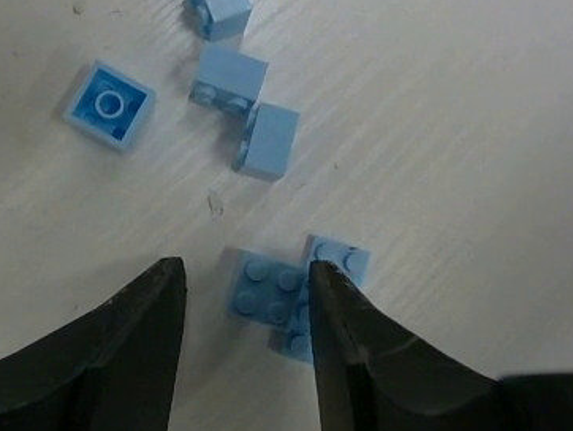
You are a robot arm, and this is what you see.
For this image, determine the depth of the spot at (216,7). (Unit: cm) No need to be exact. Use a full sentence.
The spot at (216,7) appears at a camera distance of 15 cm.

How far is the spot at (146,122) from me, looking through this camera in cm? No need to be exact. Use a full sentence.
The estimated depth of the spot at (146,122) from the camera is 16 cm.

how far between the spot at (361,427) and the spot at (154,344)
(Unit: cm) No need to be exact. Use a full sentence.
As the crow flies, the spot at (361,427) to the spot at (154,344) is 5 cm.

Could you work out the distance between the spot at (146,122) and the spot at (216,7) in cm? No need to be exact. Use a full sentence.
Between the spot at (146,122) and the spot at (216,7), the distance is 3 cm.

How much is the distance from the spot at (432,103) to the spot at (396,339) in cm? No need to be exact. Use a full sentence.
The 3D distance between the spot at (432,103) and the spot at (396,339) comes to 9 cm.

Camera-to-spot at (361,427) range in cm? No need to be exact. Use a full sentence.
The distance between the camera and the spot at (361,427) comes out to 7 cm.

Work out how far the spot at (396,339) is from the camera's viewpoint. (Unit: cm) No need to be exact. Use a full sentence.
From where the picture was taken, the spot at (396,339) is about 9 cm away.

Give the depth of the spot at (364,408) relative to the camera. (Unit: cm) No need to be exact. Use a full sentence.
The camera sees the spot at (364,408) at a depth of 7 cm.

